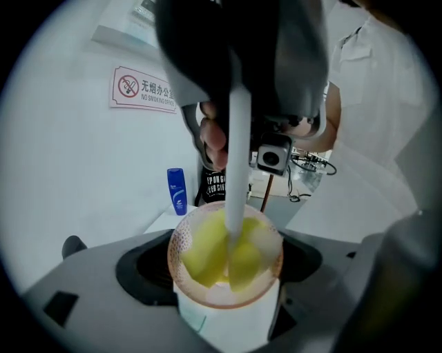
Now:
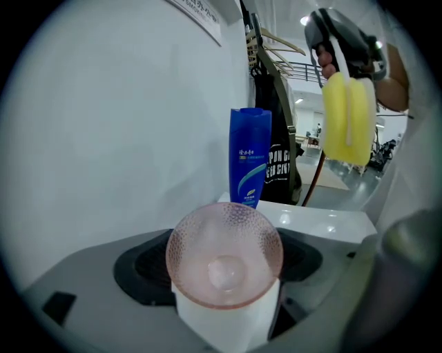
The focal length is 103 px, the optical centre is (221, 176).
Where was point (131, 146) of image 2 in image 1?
[134, 184]
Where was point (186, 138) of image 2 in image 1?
[153, 178]
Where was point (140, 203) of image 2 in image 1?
[136, 201]
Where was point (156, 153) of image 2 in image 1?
[141, 185]
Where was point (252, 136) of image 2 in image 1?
[174, 180]
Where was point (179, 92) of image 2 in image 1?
[149, 160]
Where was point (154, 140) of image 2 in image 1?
[141, 181]
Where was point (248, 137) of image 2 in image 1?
[173, 180]
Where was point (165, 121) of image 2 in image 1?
[144, 174]
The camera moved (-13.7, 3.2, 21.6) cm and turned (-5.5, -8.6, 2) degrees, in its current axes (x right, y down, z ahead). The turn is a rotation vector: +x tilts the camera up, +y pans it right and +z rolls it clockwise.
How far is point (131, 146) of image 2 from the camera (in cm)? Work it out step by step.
Same point in image 1: (134, 184)
Lens distortion: too large to triangulate
Depth ~ 7.0 cm
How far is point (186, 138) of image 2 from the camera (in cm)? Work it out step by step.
Same point in image 1: (153, 178)
Lens distortion: too large to triangulate
Depth ~ 13.1 cm
